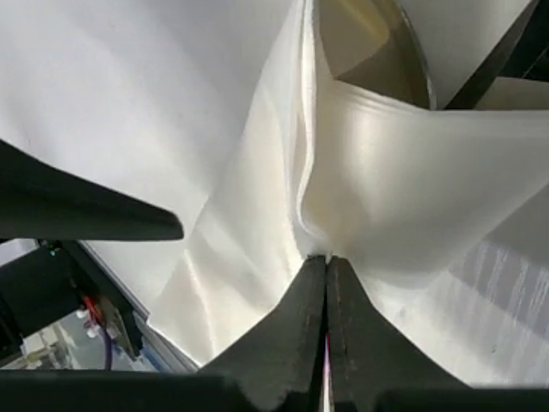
Distance of the napkin at column 452, row 180 relative to the spot at column 376, row 28?

Roughly 3.7 centimetres.

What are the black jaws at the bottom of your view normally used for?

Gripping objects

Could you check which is nearer to the camera, the point at column 119, row 157 or the spot at column 376, row 28?

The spot at column 376, row 28 is closer.

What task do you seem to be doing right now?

Handling or folding material

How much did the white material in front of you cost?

I can't tell its price from the photo.

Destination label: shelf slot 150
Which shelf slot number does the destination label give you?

Slot 150

The point at column 548, row 382 from the point at column 408, row 227, distance?

Just about 5.5 centimetres.

